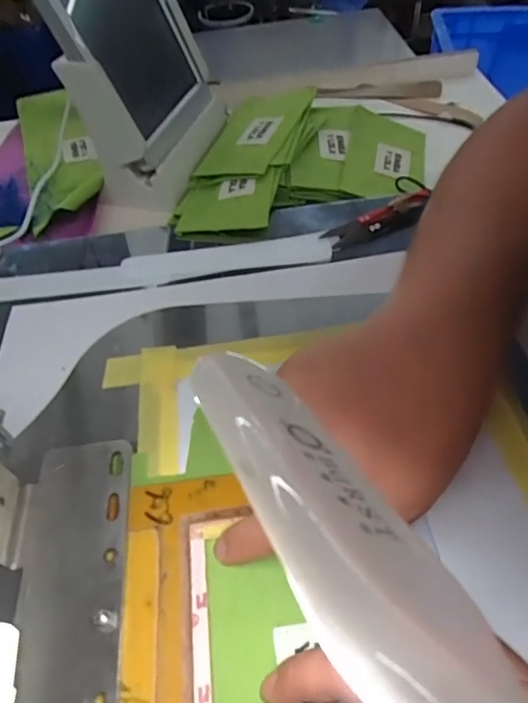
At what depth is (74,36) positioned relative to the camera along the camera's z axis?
0.366 m

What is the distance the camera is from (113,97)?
39.1cm

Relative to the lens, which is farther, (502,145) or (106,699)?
(502,145)

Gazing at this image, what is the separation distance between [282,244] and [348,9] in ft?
5.699

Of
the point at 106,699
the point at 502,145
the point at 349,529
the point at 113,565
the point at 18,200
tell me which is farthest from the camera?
the point at 18,200

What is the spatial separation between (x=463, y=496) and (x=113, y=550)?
0.629ft

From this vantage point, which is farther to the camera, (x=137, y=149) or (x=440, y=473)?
(x=137, y=149)

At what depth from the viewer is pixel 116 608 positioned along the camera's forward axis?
0.770 feet

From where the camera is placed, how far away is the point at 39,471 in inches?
10.98

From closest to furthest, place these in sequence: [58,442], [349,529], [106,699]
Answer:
1. [349,529]
2. [106,699]
3. [58,442]

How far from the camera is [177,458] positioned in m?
0.295

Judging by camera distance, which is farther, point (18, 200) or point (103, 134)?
point (18, 200)

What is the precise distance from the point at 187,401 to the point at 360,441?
13.7 centimetres

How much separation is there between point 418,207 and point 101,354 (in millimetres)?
288

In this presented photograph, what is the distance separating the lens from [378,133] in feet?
1.736

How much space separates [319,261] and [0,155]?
1.292ft

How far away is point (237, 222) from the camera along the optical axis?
0.414 metres

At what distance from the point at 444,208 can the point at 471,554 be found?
0.735 feet

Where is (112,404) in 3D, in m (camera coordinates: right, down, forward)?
(-0.099, 0.034, 0.321)

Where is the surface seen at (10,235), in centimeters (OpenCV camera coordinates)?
(-23.4, -10.7, 45.5)

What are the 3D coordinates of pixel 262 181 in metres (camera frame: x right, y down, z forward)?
(-0.001, -0.153, 0.444)

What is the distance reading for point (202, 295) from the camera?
376mm

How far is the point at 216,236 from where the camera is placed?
42.1 centimetres
